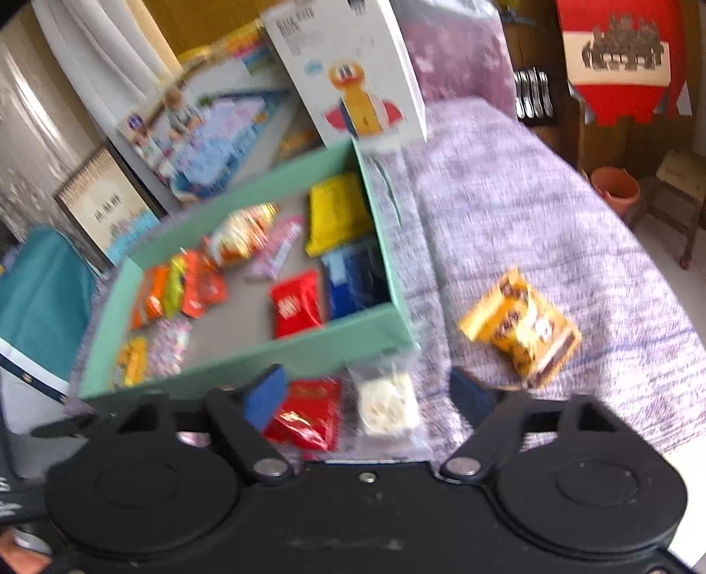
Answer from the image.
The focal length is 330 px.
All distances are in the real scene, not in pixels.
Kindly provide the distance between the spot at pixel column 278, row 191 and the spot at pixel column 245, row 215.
The distance is about 0.055 m.
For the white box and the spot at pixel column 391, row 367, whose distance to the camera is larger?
The white box is farther.
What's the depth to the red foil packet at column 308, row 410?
It's 0.214 m away.
